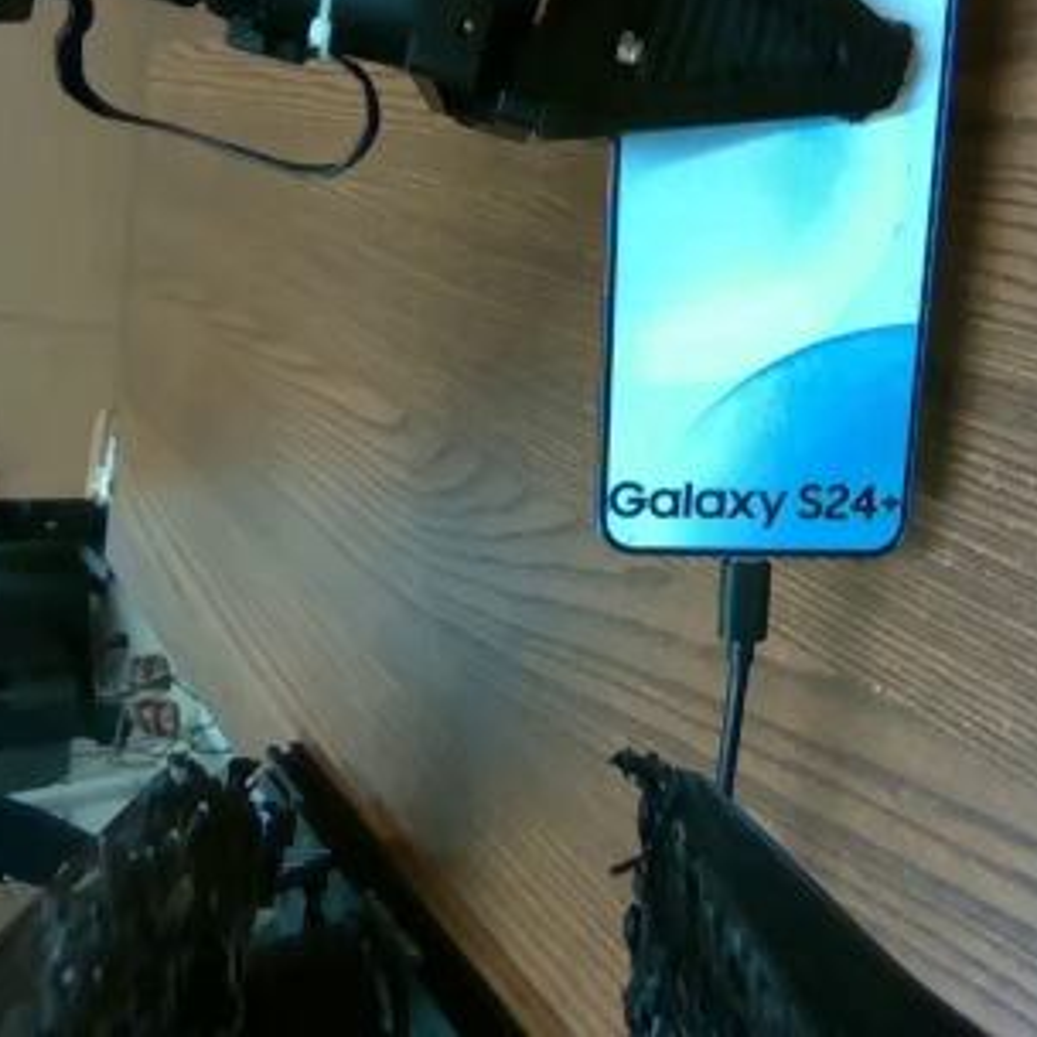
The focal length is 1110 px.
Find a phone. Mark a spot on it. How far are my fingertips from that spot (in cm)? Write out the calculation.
Where the fingertips would meet: at (455, 824), depth ≈ 9.5 cm
Phone: at (776, 216), depth ≈ 25.0 cm
Forward = object depth − fingertip depth = 25.0 − 9.5 = 15.5 cm
Right of the fingertips ≈ 7.2 cm
Down from the fingertips ≈ -8.0 cm
Straight-line distance = √(forward² + right² + down²) = √(15.5² + 7.2² + (-8.0)²) = 18.9 cm
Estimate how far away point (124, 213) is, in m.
0.879
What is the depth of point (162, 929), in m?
0.066
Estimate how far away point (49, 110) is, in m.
0.833
